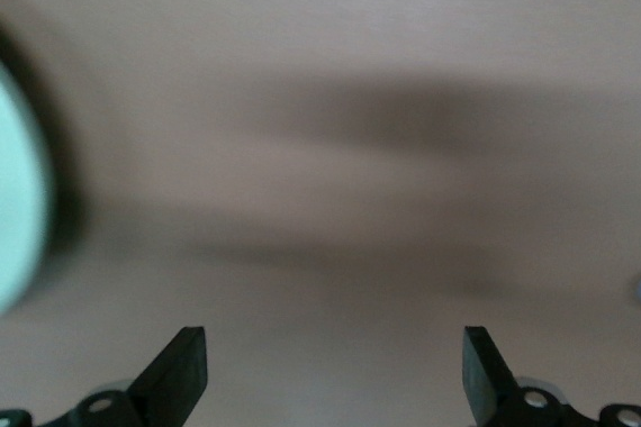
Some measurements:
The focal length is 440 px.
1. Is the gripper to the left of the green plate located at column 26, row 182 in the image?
No.
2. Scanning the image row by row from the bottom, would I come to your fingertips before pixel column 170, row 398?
No.
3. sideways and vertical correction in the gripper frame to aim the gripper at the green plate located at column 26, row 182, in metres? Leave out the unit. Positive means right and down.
(-0.147, -0.053)
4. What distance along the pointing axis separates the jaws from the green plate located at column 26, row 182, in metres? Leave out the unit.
0.042
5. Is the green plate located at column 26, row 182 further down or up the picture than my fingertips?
Up.
